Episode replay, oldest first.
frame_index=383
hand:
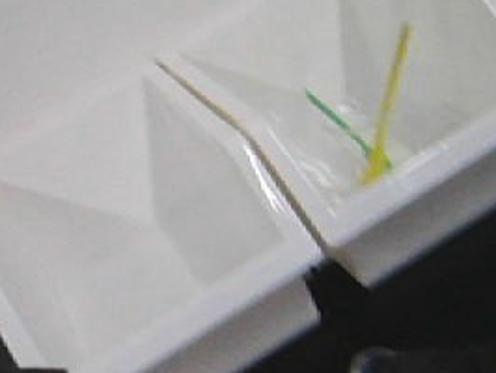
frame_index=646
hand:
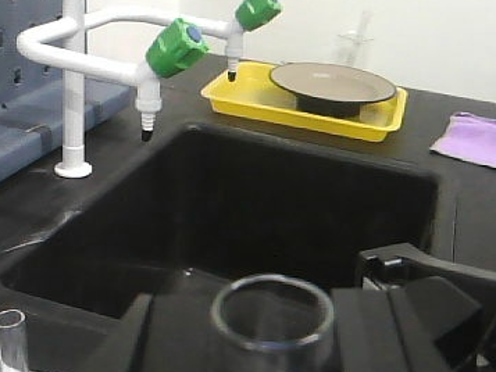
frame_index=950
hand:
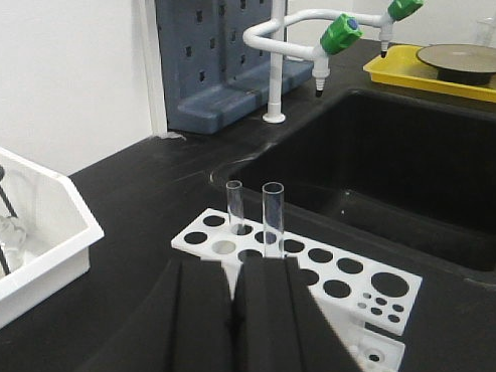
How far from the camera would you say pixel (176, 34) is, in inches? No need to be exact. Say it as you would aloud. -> thirty-four inches
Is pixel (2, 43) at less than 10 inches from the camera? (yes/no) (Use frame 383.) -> no
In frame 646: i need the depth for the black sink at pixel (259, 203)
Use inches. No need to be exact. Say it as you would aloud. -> forty-two inches
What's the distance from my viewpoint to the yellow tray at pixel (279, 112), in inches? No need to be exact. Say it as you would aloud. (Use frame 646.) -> forty-four inches
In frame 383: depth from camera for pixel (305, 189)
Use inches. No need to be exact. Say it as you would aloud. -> nineteen inches
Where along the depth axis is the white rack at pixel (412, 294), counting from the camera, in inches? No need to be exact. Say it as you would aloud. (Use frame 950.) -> seventeen inches
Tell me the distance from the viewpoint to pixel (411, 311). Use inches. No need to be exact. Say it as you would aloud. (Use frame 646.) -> five inches
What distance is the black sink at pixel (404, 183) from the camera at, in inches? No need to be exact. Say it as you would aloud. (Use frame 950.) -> forty-five inches
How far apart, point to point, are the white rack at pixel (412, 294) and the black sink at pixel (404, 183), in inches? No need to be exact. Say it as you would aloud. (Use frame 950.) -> twenty-nine inches
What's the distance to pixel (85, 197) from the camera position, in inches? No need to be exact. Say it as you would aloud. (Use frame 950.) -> twenty-nine inches
